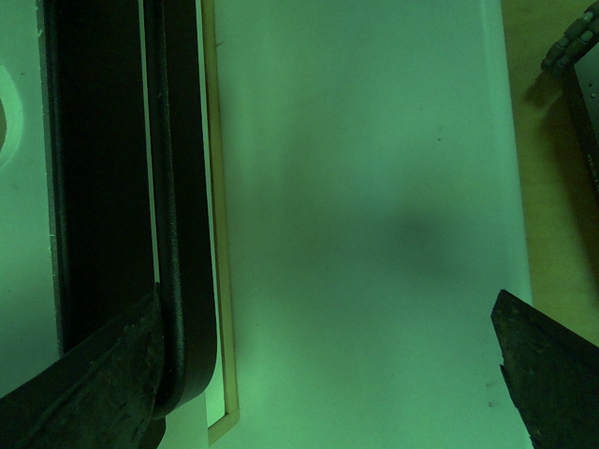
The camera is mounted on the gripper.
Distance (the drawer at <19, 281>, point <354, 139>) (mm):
192
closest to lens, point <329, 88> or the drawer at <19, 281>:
drawer at <19, 281>
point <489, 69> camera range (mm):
209
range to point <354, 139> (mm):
238
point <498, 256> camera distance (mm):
206
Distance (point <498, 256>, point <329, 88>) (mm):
146
